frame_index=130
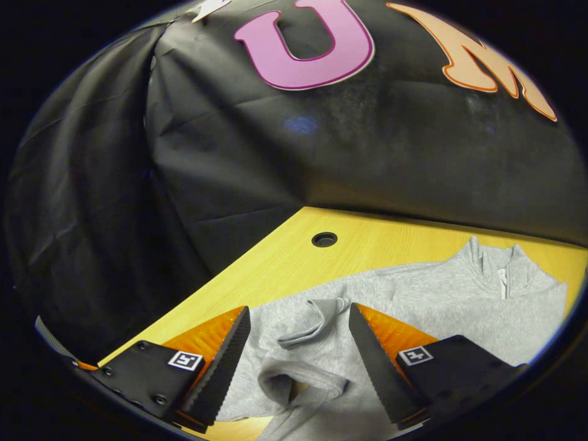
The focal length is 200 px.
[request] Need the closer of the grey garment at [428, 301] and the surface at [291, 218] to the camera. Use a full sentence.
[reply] Of the surface at [291, 218] and the grey garment at [428, 301], the one nearer the lens is the grey garment at [428, 301].
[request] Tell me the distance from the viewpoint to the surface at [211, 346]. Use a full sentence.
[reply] The range from the camera to the surface at [211, 346] is 7.9 cm.
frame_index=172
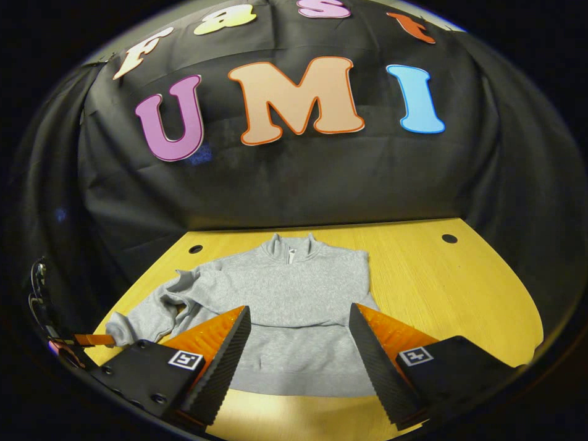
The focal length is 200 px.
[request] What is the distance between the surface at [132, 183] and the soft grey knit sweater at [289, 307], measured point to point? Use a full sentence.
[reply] The estimated distance from the soft grey knit sweater at [289, 307] to the surface at [132, 183] is 69.0 cm.
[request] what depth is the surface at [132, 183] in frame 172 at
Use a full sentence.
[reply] Seen from the camera, the surface at [132, 183] in frame 172 lies at a depth of 52.2 cm.
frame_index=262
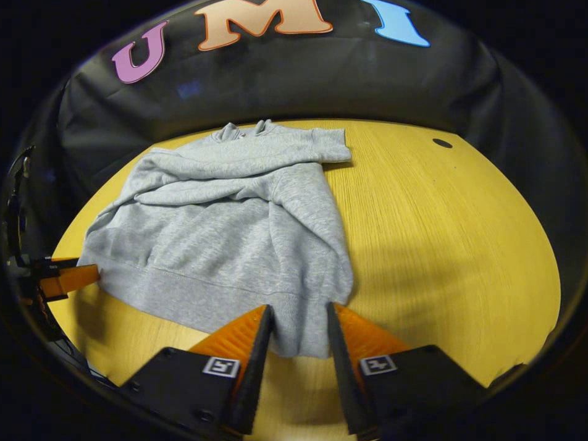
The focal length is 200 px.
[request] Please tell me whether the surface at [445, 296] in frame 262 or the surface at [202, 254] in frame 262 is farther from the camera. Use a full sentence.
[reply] Comparing the surface at [202, 254] in frame 262 and the surface at [445, 296] in frame 262, the more distant object is the surface at [202, 254] in frame 262.
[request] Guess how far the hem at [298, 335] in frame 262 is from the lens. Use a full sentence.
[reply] The hem at [298, 335] in frame 262 appears at a camera distance of 12.1 cm.
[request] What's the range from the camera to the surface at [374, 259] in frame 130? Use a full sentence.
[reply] From where the picture was taken, the surface at [374, 259] in frame 130 is about 31.0 cm away.
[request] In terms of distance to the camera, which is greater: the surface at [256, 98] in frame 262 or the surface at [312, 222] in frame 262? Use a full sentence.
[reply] For the surface at [256, 98] in frame 262 versus the surface at [312, 222] in frame 262, the deeper object is the surface at [256, 98] in frame 262.
